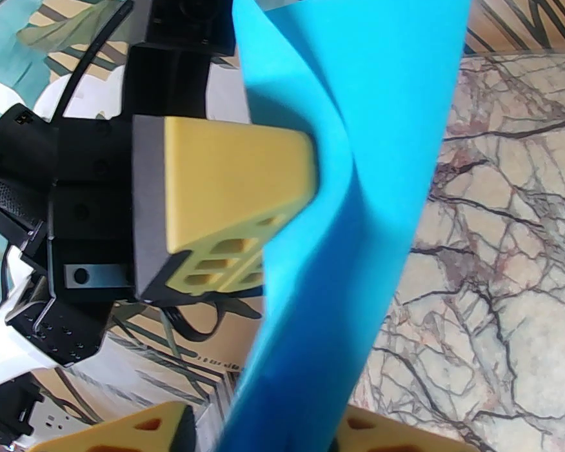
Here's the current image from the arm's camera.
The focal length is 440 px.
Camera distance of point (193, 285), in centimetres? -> 12.9
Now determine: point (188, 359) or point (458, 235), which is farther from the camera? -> point (188, 359)
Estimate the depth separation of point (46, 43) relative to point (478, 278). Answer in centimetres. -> 15.3
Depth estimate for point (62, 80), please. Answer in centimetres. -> 60.8
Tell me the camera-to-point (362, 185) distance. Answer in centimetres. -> 8.3
